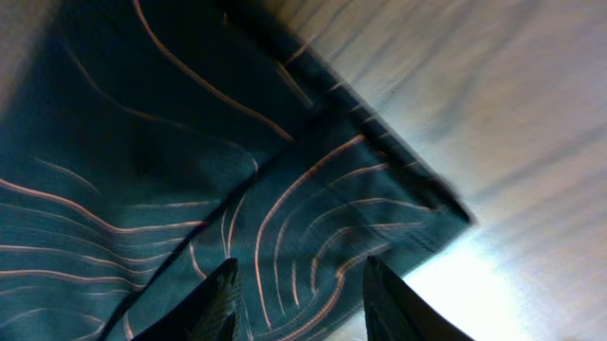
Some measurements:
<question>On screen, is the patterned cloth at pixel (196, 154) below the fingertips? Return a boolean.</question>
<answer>false</answer>
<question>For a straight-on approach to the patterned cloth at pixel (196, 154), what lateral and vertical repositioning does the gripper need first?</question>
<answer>left by 3.5 cm, then up by 3.2 cm</answer>
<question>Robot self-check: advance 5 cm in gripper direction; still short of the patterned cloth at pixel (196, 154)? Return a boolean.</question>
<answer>false</answer>
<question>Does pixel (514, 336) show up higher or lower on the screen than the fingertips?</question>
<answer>lower</answer>
